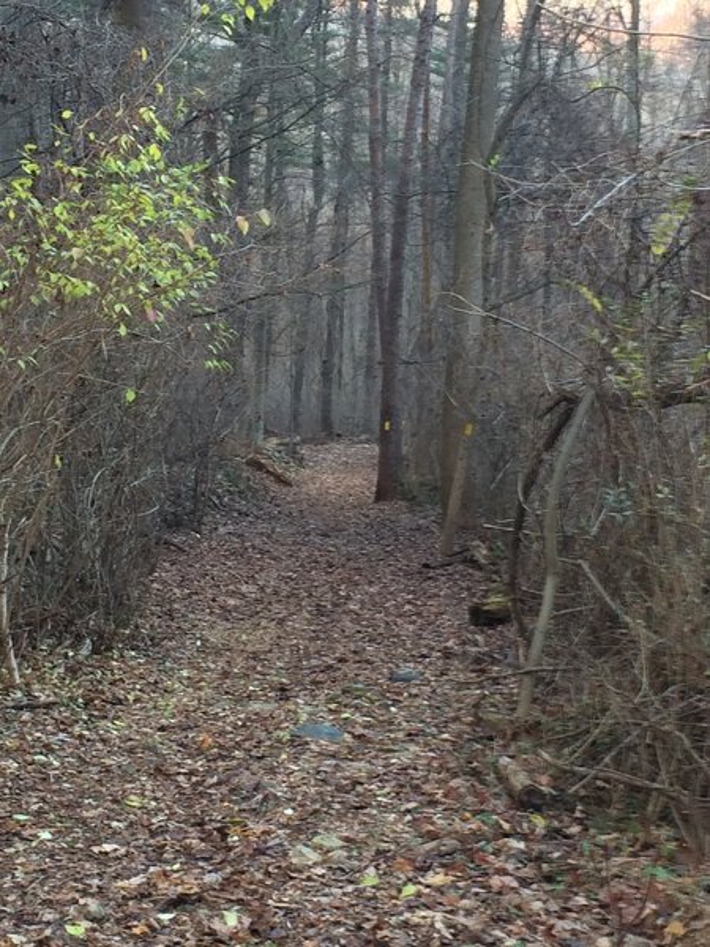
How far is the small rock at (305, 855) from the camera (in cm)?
484.8
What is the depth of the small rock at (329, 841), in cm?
501.2
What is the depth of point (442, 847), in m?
4.879
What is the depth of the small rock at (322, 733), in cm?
661.7
